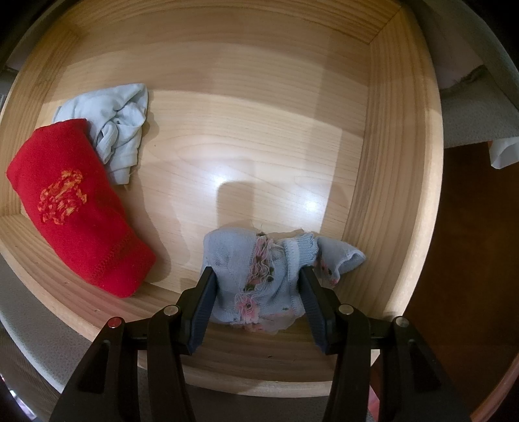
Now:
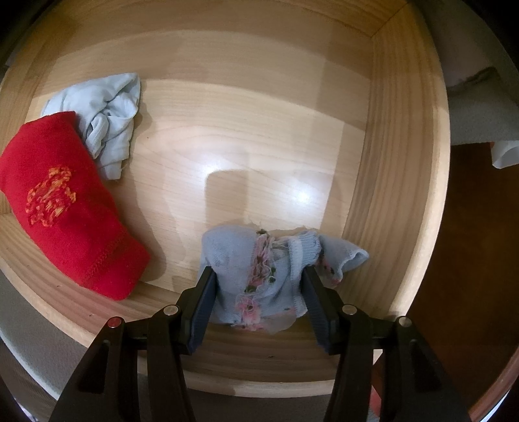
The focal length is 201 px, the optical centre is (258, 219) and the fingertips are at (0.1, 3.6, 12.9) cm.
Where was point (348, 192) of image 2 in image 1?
[347, 197]
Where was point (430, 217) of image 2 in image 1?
[423, 219]
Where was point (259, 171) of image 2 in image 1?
[260, 177]
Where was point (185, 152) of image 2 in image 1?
[191, 159]
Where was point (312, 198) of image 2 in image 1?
[312, 203]
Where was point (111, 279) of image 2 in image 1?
[117, 277]
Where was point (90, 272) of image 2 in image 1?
[97, 270]
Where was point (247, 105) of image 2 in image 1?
[249, 114]
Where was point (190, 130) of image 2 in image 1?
[195, 139]
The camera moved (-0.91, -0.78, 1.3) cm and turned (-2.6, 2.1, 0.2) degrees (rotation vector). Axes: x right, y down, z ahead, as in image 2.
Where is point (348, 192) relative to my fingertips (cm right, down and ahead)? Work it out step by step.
Match in image 1: (347, 197)
Lens distortion: small
With the camera's turn undone = (347, 197) rotated by (2.6, -2.1, -0.2) degrees = (339, 188)
Disparity in x = 339 - 348 = -9 px, too small to triangulate
Depth by eye ≈ 31.3 cm
Right of the camera ≈ 15.2 cm
Down from the camera ≈ -4.5 cm
Offset = (right, down, depth) - fingertips = (15.2, -4.5, 31.3) - (0.1, 3.6, 12.9) = (15.1, -8.1, 18.4) cm
Would the fingertips close on that exact spot? no
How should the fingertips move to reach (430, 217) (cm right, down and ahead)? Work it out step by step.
Match in image 1: (423, 219)
Lens distortion: too large to triangulate
Depth by eye ≈ 14.2 cm
Right of the camera ≈ 16.9 cm
Down from the camera ≈ -0.2 cm
Offset = (right, down, depth) - fingertips = (16.9, -0.2, 14.2) - (0.1, 3.6, 12.9) = (16.8, -3.8, 1.3) cm
Would the fingertips close on that exact spot? no
